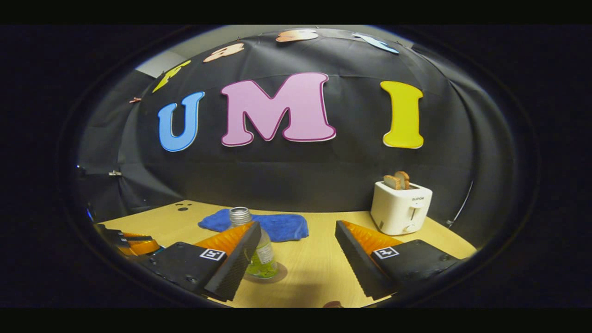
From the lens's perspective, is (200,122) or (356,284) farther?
(200,122)

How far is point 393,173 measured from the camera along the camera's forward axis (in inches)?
16.39

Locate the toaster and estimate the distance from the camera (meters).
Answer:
[400, 207], 0.291 meters

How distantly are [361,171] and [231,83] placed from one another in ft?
1.79

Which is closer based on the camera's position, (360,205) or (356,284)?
(356,284)

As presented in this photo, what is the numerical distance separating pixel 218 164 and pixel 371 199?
552 mm

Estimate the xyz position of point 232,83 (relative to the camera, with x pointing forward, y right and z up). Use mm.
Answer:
(387, -201, 378)

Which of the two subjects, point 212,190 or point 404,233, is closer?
point 404,233

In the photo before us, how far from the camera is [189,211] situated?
0.54 m

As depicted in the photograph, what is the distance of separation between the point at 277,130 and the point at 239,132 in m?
0.12

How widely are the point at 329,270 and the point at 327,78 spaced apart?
557mm

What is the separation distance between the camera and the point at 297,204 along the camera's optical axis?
0.52m

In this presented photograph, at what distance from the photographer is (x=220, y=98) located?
1.329 feet

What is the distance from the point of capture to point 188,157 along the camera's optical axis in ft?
1.63

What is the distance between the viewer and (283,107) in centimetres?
39.0

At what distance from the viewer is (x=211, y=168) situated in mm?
503

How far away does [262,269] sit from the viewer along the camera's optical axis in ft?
0.66

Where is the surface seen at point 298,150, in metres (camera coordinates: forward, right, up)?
(0.434, 0.019, 0.101)
